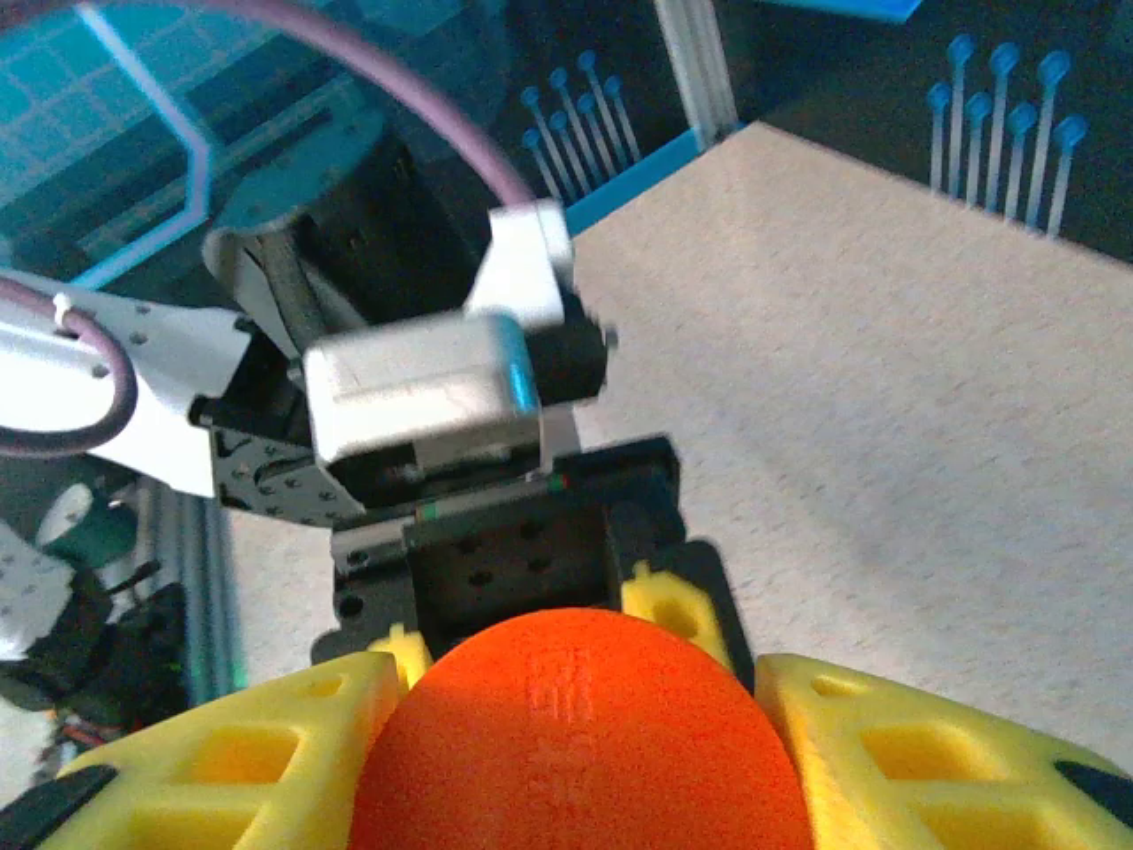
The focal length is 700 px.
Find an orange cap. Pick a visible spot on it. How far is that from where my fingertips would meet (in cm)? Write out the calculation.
Where the fingertips would meet: pixel (579, 689), depth ≈ 9.3 cm
Orange cap: pixel (569, 726), depth ≈ 7.4 cm
Ahead = object depth − fingertip depth = 7.4 − 9.3 = -1.9 cm
Right of the fingertips ≈ -0.1 cm
Down from the fingertips ≈ -0.3 cm
Straight-line distance = √(ahead² + right² + down²) = √((-1.9)² + (-0.1)² + (-0.3)²) = 1.9 cm
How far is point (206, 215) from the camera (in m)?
0.67
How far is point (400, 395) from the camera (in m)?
0.11
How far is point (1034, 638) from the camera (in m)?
0.36
